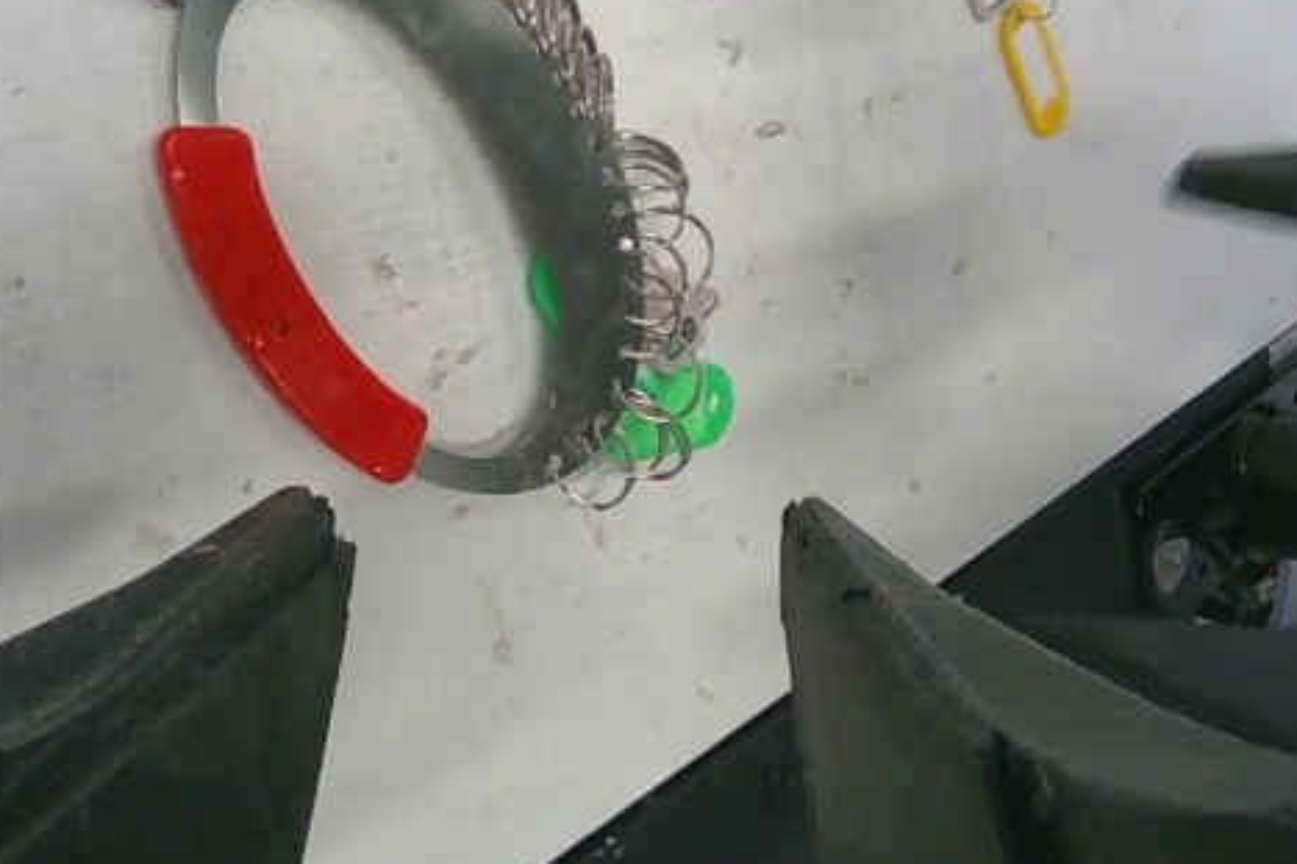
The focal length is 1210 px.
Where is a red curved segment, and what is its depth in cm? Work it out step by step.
Pixel: (320, 379)
Opposite edges: (169, 128), (395, 482)
Size in pixels = sqrt((395 - 169)**2 + (482 - 128)**2) = 420 px
True size ~ 8.1 cm
Distance = focal length * true size / size in pixels = 1210 * 8.1 / 420 = 23.3 cm
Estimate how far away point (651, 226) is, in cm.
29.4
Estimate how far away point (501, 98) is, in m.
0.261
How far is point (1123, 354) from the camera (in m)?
0.454
